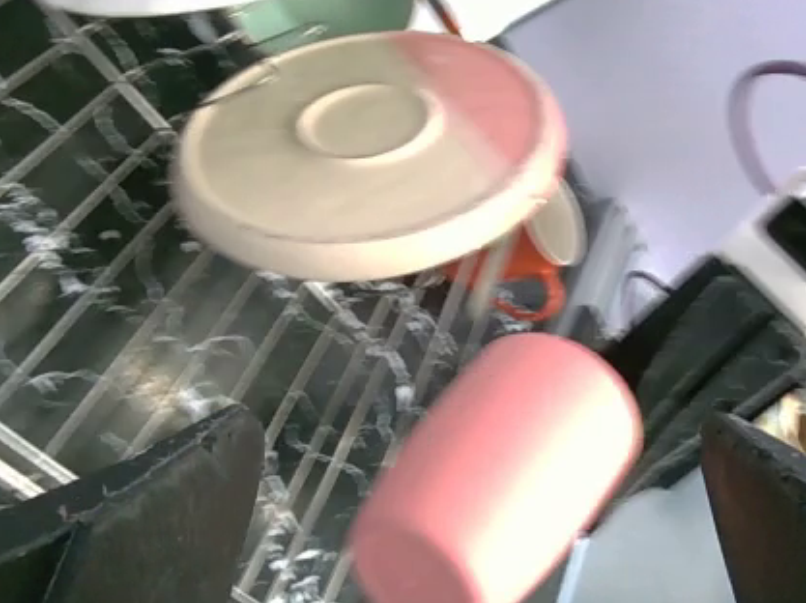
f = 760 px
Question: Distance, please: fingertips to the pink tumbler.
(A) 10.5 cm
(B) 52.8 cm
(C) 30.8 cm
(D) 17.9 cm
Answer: (A)

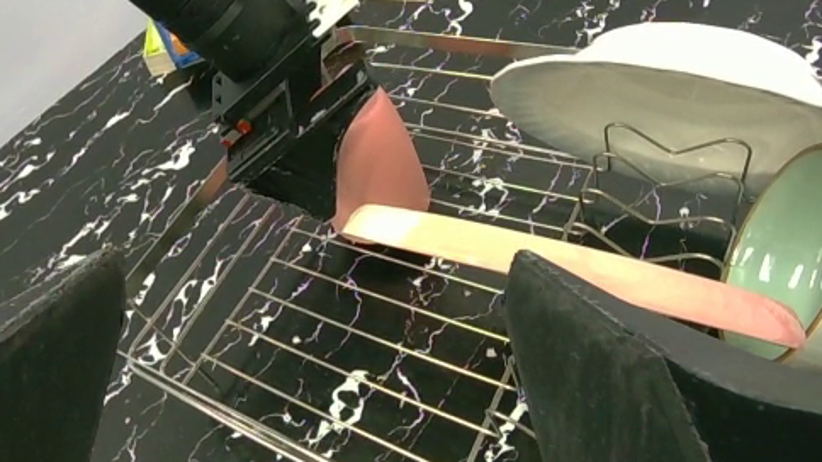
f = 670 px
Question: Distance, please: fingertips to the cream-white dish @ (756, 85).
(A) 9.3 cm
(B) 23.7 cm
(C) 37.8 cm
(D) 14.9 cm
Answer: (B)

